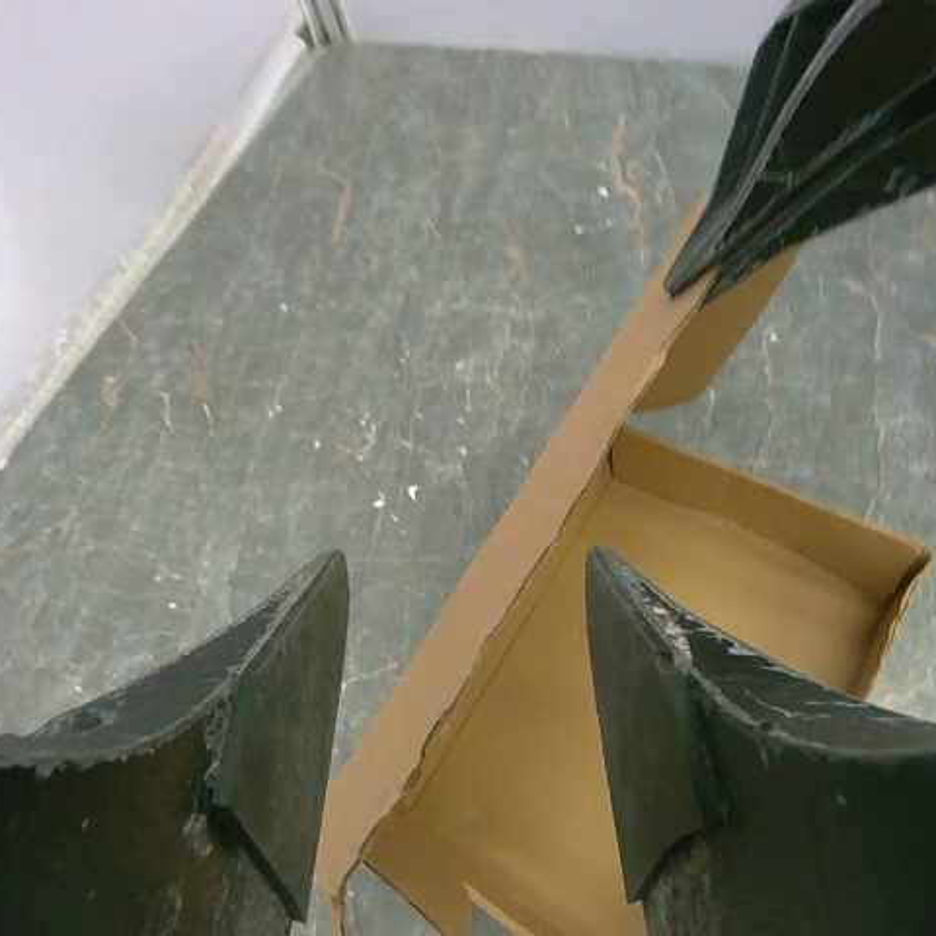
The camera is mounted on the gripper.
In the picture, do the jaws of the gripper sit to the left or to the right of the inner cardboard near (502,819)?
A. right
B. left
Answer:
B
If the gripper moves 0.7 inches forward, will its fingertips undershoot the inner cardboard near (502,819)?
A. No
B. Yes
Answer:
B
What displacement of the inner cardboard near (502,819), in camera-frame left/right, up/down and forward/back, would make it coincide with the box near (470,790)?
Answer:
Left: 0.7 inches; up: 0.5 inches; forward: 0.4 inches
